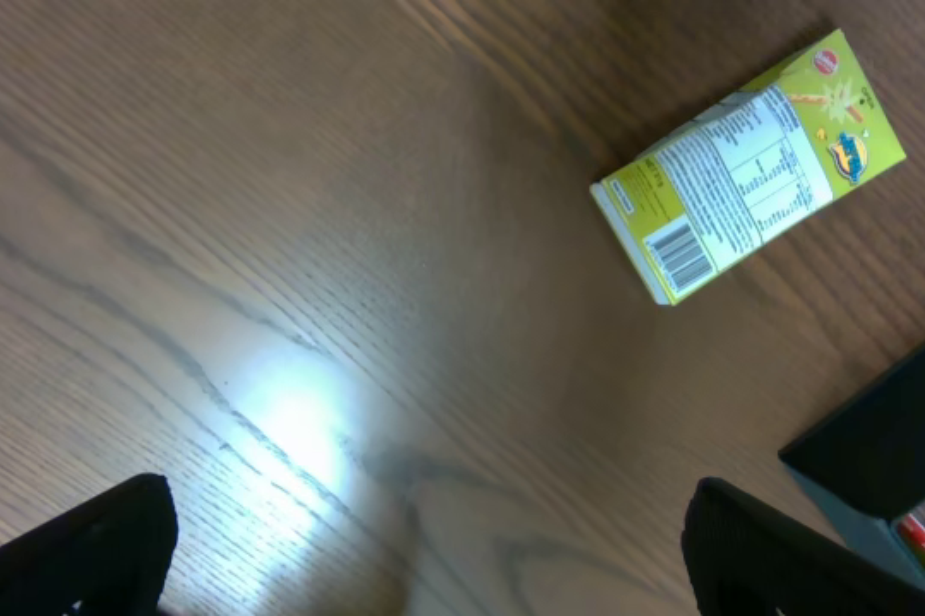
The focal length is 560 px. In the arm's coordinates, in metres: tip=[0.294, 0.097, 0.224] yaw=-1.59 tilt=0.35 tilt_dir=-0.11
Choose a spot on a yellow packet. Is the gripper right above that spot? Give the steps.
Yellow packet: at (792, 142)
Where the gripper would land: (410, 321)
Offset right in the image ≈ 0.197 m
Offset up in the image ≈ 0.100 m
Image right, in the arm's axes = (cos(yaw), sin(yaw)) = (cos(-1.59), sin(-1.59)) = (-0.019, -1.000)
Image up, in the arm's axes = (-sin(yaw), cos(yaw)) = (1.000, -0.019)
Move = offset right × image right + offset up × image up = 0.197 × (-0.019, -1.000) + 0.100 × (1.000, -0.019) = (0.096, -0.199) m
Goal = tip + move = (0.294, 0.097) + (0.096, -0.199) = (0.390, -0.102) m
Length of the move = √(0.096² + (-0.199)²) = 0.221 m
Lined up (within 0.02 m)? 0.221 ≥ 0.02, so no
